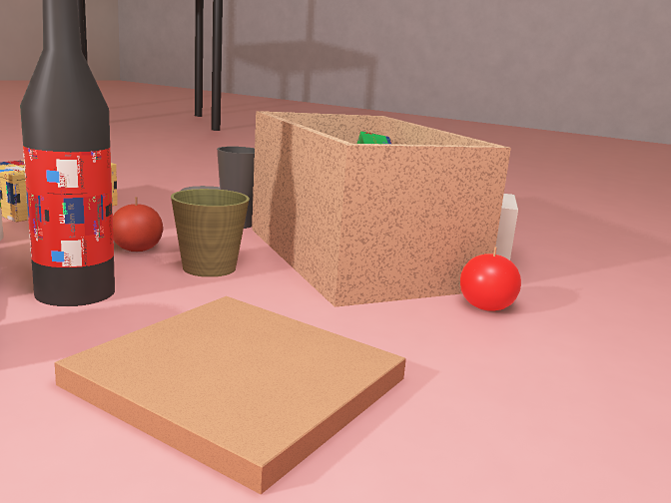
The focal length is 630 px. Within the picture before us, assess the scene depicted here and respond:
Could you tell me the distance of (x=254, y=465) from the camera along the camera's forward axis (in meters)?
0.37

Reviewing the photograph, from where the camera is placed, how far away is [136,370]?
46.5 centimetres

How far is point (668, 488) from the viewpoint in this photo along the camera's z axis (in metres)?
0.41

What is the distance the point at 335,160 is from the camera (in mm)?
640

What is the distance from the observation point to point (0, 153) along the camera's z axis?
52.70 inches

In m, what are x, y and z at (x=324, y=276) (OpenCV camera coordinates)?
(-0.012, 0.028, 0.684)

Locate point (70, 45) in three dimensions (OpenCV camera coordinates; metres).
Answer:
(-0.237, -0.184, 0.569)

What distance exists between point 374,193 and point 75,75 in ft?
0.98

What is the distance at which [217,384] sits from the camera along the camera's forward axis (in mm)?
454

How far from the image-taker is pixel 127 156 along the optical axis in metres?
1.42

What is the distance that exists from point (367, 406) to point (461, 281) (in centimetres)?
24.8

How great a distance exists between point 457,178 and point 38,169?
41.3 cm

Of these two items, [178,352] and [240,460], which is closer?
[240,460]

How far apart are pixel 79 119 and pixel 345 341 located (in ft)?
1.02

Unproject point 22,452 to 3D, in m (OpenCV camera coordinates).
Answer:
(-0.196, 0.126, 0.399)

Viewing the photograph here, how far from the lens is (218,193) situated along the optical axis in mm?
763

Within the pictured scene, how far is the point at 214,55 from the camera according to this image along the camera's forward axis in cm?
188.7

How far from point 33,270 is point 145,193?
488 mm

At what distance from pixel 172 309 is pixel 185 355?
14.2 cm
